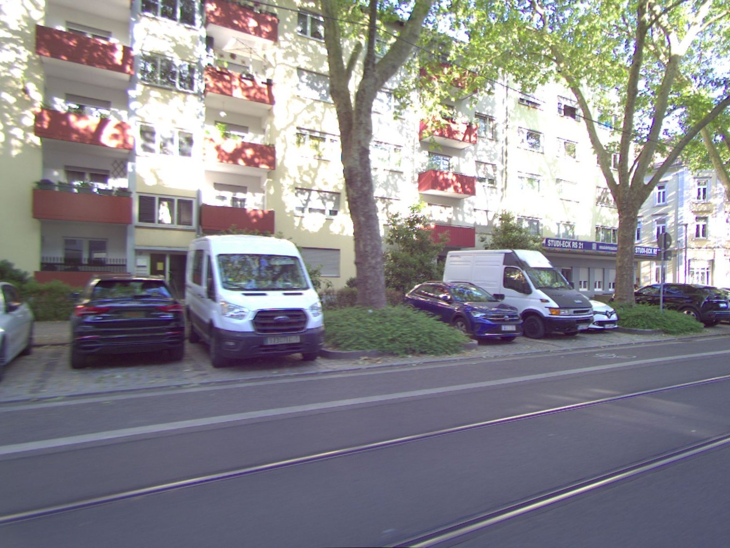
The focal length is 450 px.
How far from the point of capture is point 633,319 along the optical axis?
582 inches

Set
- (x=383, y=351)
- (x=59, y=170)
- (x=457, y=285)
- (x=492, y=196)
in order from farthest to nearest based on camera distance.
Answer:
(x=492, y=196), (x=59, y=170), (x=457, y=285), (x=383, y=351)

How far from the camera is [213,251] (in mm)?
8737

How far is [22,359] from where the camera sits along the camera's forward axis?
8170 millimetres

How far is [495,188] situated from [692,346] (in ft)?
60.0

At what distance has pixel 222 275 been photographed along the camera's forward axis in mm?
9495

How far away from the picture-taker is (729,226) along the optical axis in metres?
43.1

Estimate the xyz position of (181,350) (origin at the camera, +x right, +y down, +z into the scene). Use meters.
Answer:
(-3.74, 1.50, 9.27)

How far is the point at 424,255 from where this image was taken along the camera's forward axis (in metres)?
21.4

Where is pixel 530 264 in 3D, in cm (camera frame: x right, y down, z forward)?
(498, -28, 1338)

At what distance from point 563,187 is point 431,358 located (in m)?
27.0

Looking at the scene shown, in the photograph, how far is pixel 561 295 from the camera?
40.9 ft

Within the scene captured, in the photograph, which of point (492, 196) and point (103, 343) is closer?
point (103, 343)

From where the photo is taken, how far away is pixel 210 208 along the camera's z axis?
62.2 feet

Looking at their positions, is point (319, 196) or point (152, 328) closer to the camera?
point (152, 328)

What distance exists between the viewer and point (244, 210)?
772 inches

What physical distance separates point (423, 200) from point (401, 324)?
13192 mm

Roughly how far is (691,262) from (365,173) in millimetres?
44643

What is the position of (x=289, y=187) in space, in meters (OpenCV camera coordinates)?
(-3.53, -3.94, 21.37)

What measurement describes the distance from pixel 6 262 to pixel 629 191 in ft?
69.3

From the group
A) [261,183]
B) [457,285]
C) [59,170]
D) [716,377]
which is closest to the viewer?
[716,377]

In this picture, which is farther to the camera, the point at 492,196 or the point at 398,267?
the point at 492,196

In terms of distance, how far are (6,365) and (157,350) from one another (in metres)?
2.42
